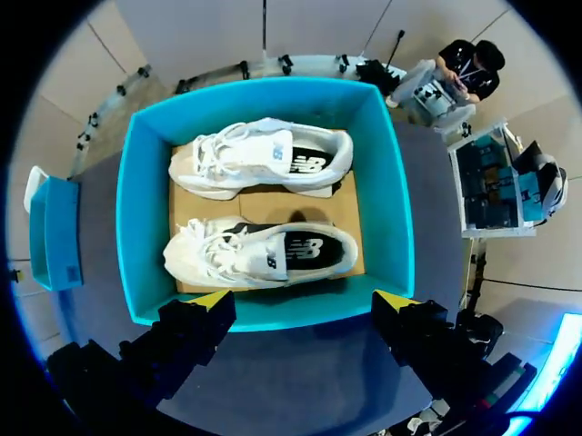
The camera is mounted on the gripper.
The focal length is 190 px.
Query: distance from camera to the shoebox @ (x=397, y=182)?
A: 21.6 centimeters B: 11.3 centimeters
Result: A
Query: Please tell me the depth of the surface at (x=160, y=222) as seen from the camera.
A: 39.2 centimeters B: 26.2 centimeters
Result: B
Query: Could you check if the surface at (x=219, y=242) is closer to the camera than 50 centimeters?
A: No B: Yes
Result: B
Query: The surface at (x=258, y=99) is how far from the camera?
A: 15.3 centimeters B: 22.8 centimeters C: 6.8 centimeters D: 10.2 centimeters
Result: B
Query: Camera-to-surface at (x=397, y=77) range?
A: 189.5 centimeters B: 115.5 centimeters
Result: B
